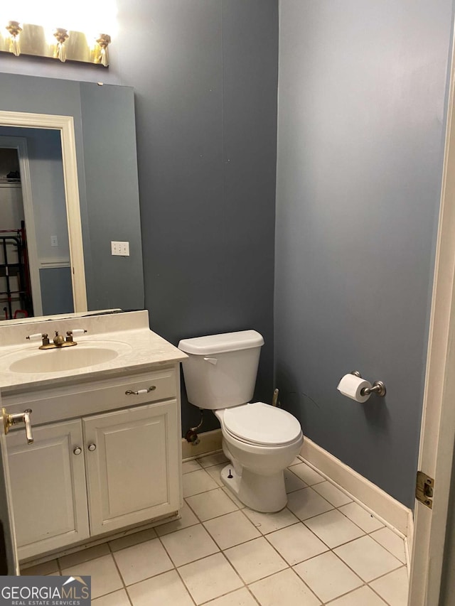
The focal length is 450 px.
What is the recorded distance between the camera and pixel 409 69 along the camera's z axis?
1729 millimetres

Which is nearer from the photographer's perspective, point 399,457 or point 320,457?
point 399,457

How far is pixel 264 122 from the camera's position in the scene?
8.20 ft

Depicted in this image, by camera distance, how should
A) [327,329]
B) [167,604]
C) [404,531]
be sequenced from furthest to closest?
[327,329], [404,531], [167,604]

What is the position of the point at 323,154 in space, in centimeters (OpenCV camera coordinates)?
(47, -73, 223)

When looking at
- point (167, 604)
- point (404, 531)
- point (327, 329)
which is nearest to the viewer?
point (167, 604)

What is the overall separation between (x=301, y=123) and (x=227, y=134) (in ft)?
1.28

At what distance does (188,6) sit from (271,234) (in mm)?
1208

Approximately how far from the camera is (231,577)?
1.75 m

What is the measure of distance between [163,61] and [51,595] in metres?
2.17

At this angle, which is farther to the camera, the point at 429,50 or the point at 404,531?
the point at 404,531

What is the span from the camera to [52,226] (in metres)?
2.06

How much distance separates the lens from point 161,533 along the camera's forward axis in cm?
200

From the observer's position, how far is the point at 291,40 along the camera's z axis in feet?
7.78

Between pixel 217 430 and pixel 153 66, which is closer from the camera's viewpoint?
pixel 153 66

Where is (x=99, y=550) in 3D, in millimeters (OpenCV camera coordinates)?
(-534, 1032, 1890)

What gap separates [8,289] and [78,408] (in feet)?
2.24

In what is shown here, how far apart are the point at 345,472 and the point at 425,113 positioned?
166 centimetres

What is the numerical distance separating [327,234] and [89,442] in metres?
1.44

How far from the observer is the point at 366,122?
1.96m

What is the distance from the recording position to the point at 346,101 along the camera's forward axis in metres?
2.06

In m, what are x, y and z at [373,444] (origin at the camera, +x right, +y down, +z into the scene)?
(0.67, 0.65, 2.09)

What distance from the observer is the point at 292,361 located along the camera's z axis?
261 cm
